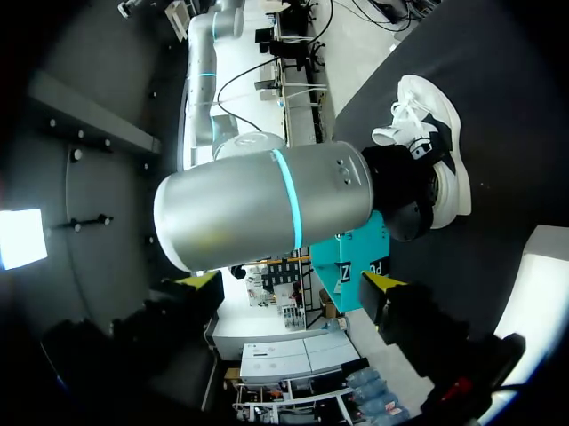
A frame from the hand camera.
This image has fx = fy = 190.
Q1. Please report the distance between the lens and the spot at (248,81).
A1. 304.9 centimeters.

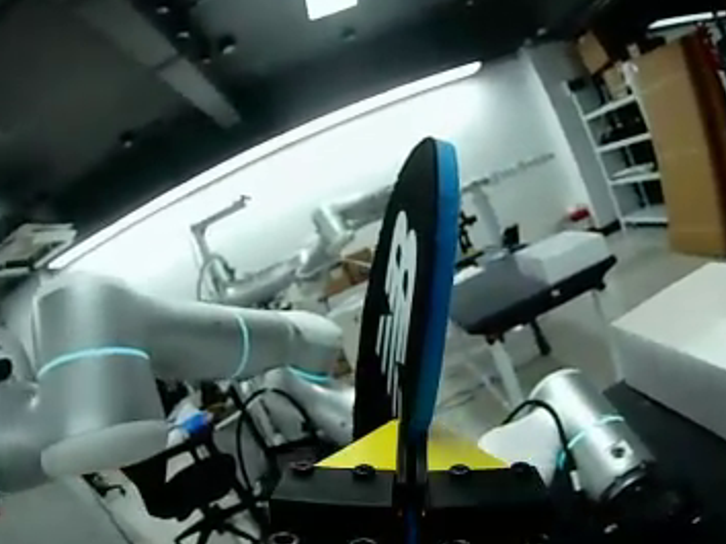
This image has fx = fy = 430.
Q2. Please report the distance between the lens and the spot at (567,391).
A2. 49.4 centimeters.

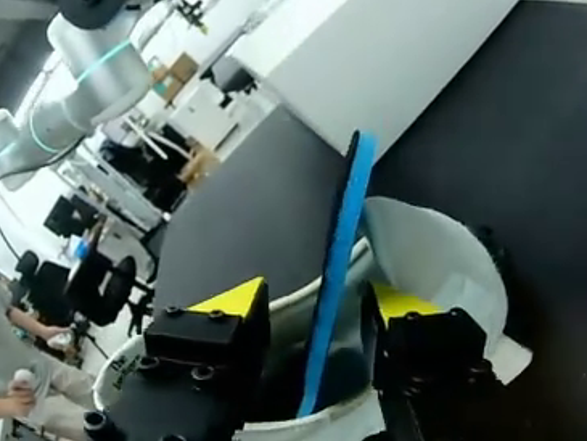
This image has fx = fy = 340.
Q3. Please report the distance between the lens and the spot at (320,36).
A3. 25.5 centimeters.

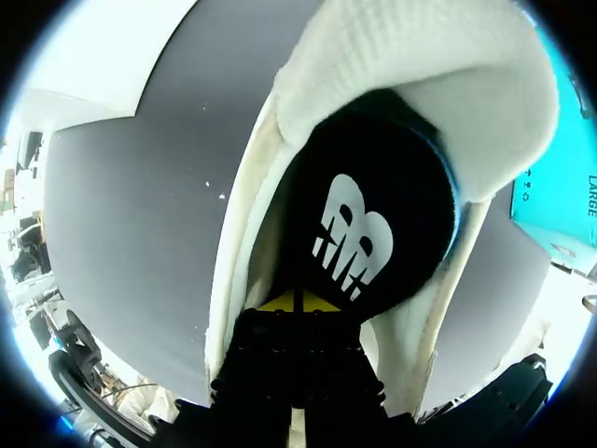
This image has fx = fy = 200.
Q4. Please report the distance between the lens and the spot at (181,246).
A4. 13.7 centimeters.

